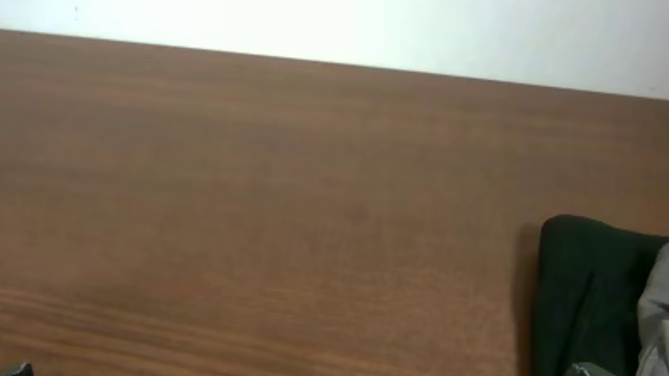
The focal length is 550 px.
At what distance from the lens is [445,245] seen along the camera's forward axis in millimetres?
381

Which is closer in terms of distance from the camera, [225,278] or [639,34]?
[225,278]

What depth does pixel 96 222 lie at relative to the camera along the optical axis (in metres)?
0.367

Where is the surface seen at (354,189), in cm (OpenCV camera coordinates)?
(1.5, 0.1, 42.5)

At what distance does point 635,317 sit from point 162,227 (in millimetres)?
290

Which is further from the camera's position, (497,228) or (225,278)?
(497,228)

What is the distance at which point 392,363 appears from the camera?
297mm

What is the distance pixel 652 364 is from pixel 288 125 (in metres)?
0.331

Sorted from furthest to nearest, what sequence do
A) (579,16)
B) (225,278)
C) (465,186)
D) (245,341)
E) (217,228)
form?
(579,16) > (465,186) > (217,228) > (225,278) > (245,341)

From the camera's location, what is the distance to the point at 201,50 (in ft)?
2.041

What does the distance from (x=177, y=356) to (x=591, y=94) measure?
0.518 meters

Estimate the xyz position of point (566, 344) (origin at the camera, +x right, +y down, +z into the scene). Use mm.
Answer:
(122, 83, 299)

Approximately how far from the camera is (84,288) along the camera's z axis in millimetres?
318

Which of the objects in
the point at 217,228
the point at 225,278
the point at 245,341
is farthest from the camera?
the point at 217,228

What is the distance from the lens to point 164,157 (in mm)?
437

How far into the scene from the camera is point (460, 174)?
456mm

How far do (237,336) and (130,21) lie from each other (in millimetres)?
449

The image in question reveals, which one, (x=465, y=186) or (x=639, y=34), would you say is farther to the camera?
(x=639, y=34)

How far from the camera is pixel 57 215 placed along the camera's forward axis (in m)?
0.368

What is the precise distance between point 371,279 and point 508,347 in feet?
0.284

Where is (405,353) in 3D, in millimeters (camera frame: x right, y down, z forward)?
(38, 90, 303)

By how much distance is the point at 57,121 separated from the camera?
47.0cm

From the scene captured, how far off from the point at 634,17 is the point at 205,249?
486 millimetres
